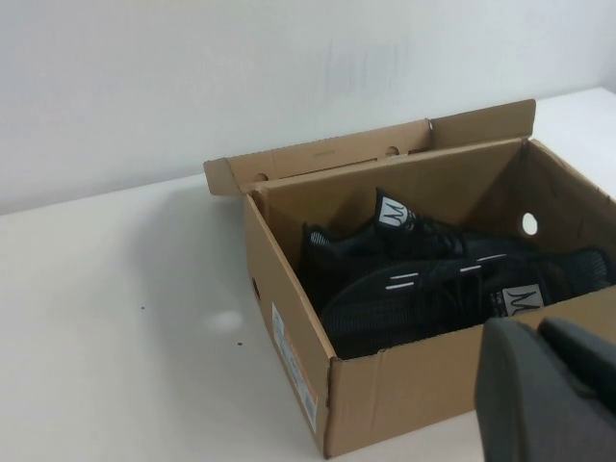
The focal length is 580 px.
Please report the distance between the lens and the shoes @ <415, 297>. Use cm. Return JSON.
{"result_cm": 48.7}

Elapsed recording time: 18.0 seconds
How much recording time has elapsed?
The elapsed recording time is 18.0 seconds.

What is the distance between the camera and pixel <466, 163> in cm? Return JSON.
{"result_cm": 60.1}

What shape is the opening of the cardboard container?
The opening is rectangular.

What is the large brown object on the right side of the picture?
An open cardboard box

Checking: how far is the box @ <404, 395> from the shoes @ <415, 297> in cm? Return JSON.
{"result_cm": 8.8}

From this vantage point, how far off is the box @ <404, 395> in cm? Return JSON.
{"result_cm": 43.4}

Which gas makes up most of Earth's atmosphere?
Nitrogen makes up most of Earth's atmosphere.

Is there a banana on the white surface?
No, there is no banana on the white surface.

